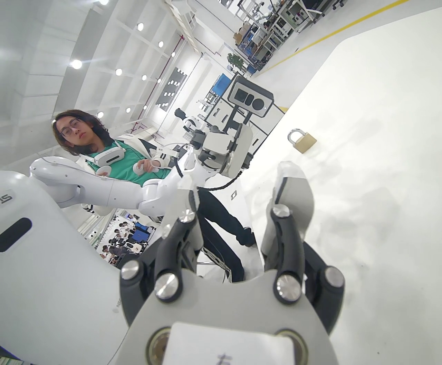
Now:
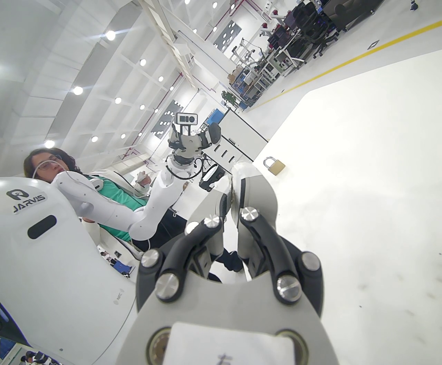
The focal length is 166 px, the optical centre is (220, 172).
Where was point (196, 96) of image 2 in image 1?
[200, 61]
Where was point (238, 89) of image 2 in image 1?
[245, 50]
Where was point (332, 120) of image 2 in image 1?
[387, 74]
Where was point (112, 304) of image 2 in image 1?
[110, 310]
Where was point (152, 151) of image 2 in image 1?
[159, 124]
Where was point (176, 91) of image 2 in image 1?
[178, 57]
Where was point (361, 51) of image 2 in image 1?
[390, 1]
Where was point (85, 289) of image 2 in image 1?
[76, 297]
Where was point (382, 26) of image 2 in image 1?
out of view
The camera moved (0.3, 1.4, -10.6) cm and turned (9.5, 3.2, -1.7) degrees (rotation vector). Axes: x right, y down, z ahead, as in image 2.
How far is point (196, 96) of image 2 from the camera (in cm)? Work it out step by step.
In image 1: (200, 61)
Lens distortion: small
Corrected for the turn = (200, 61) rotated by (-9.5, -3.2, 1.7) degrees = (195, 96)
Shift in x = 195 − 196 = -1 px, too small to triangulate
Depth ≈ 632.0 cm
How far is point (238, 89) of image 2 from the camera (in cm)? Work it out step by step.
In image 1: (245, 50)
Lens distortion: small
Corrected for the turn = (245, 50) rotated by (-9.5, -3.2, 1.7) degrees = (236, 89)
Shift in x = 236 − 238 = -2 px, too small to triangulate
Depth ≈ 612.6 cm
